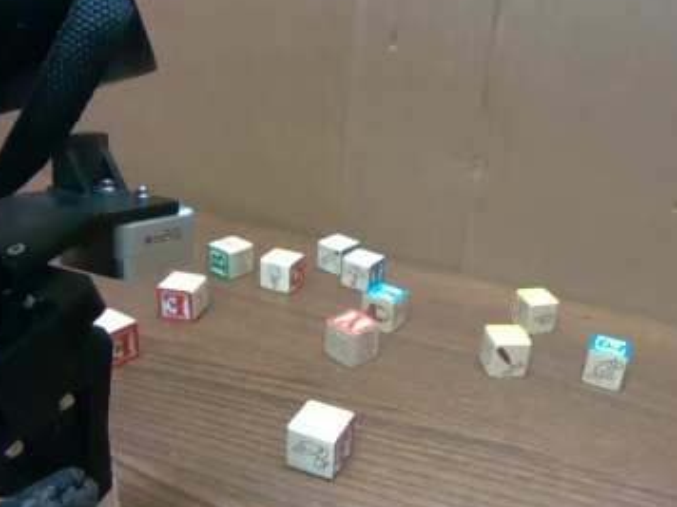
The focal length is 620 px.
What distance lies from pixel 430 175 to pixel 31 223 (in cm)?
44.7

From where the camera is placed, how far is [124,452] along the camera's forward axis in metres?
0.378

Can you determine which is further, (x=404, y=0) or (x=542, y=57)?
(x=404, y=0)

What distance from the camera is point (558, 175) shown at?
0.571 m

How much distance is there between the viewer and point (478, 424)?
411 millimetres

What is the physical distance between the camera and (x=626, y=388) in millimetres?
457

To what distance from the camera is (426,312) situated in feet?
1.840

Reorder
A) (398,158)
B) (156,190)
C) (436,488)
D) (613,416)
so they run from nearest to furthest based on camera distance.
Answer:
1. (436,488)
2. (613,416)
3. (398,158)
4. (156,190)

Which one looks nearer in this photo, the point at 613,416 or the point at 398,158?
the point at 613,416

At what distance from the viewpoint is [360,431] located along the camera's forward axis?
1.314ft

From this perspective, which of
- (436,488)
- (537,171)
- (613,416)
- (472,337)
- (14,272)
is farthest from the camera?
(537,171)

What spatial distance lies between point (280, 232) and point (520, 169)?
0.287 meters

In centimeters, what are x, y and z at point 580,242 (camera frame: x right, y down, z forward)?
(23.8, -1.2, 58.0)

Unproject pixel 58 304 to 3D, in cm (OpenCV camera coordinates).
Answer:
(-8.9, 1.7, 21.1)

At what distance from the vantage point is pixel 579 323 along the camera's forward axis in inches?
21.79

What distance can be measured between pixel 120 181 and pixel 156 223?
0.036 metres

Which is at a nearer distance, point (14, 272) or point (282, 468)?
point (14, 272)

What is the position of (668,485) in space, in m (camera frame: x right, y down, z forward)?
(0.206, 0.145, 0.356)

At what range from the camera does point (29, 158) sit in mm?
183

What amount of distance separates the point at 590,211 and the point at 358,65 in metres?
0.273

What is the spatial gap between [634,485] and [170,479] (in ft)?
0.913

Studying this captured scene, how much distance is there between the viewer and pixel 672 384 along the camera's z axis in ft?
1.515

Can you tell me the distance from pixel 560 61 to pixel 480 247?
0.644 ft
